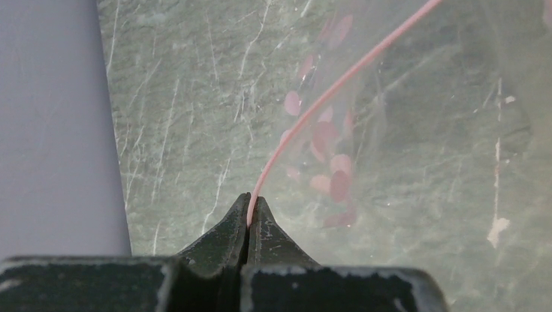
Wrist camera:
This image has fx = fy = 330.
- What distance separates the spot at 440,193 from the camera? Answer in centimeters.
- About 34.9cm
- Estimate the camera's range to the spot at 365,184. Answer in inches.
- About 14.8in
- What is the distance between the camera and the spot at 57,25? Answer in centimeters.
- About 44.0cm
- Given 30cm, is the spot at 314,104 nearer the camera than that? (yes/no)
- No
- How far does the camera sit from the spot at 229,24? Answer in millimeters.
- About 406mm
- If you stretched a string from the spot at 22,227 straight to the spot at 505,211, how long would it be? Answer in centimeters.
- About 55.8cm
